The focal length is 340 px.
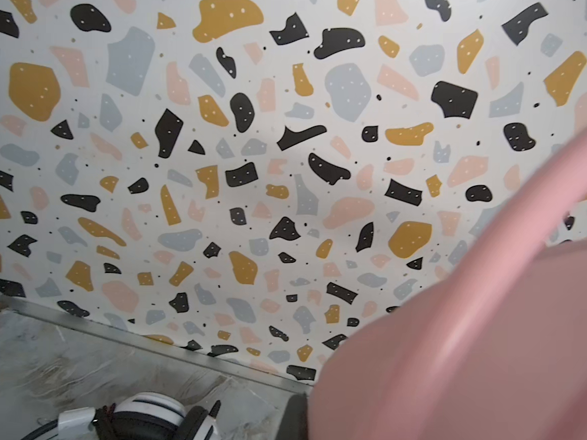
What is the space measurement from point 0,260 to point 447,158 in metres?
0.662

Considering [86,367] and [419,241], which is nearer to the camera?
[419,241]

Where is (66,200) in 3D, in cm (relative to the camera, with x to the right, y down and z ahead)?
(-30.5, -2.5, 49.3)

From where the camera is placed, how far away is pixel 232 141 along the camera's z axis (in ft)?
1.429

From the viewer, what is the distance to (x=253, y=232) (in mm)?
499

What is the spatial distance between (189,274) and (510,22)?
52.2 centimetres

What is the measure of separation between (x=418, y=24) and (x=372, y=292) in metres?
0.358

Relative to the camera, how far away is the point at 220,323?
0.593 meters

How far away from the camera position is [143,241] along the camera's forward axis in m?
0.518

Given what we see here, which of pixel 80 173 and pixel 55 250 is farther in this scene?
pixel 55 250

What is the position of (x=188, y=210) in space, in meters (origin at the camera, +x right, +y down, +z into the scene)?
(-0.143, -0.012, 0.489)

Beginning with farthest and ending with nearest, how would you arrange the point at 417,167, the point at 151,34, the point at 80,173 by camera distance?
1. the point at 80,173
2. the point at 417,167
3. the point at 151,34

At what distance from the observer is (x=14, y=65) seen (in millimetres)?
410

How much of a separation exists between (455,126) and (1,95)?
538mm

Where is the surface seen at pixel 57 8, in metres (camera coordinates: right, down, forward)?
(-0.241, -0.205, 0.379)

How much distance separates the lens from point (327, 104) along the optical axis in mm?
406

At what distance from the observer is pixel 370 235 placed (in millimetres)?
489

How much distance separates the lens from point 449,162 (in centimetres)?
42.9

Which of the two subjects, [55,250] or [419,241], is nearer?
[419,241]

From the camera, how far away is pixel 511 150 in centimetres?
41.5

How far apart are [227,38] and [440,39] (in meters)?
0.234

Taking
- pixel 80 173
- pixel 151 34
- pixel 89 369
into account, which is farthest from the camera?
pixel 89 369

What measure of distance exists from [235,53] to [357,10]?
0.460ft
